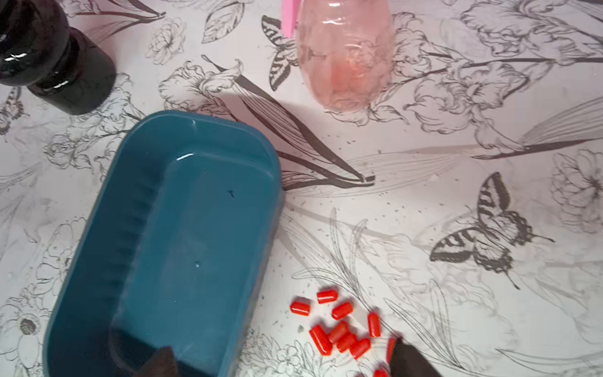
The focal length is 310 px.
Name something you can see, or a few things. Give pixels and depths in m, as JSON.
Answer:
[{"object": "pink spray bottle", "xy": [344, 50], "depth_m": 0.248}, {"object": "screw protection sleeves", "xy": [347, 341], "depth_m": 0.262}, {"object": "storage box", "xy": [185, 226], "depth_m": 0.323}, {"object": "flower-printed table", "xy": [520, 298], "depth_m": 0.255}]

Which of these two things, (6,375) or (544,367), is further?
(6,375)

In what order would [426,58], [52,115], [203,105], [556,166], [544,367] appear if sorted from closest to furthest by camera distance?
[544,367], [556,166], [426,58], [203,105], [52,115]

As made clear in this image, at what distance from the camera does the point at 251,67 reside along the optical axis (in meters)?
0.358

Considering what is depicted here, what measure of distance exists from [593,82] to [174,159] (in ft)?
1.314

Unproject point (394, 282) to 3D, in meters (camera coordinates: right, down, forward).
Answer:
(0.079, 0.075, 0.275)

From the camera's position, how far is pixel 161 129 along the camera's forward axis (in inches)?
11.78

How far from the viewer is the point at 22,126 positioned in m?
0.409

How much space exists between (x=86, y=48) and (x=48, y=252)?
0.229m

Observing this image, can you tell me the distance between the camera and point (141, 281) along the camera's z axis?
1.038ft

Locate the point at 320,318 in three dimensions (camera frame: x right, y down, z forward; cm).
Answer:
(1.6, 10.7, 27.8)

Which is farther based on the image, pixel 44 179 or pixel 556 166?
pixel 44 179

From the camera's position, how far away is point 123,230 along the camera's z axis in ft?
1.004

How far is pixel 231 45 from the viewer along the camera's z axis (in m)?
0.372

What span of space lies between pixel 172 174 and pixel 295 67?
177 millimetres

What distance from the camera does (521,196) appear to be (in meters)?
0.273

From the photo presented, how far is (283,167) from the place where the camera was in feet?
1.052

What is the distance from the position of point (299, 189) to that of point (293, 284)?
0.281 ft
